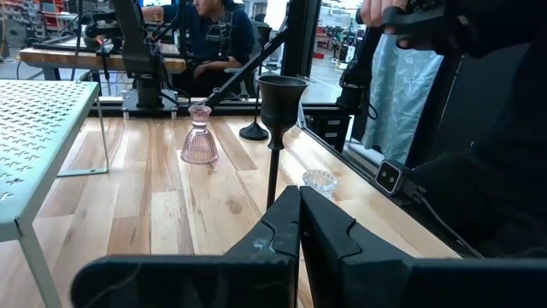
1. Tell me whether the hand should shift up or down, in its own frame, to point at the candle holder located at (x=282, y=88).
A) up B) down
A
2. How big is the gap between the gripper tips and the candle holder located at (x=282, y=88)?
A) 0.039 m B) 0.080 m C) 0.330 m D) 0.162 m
B
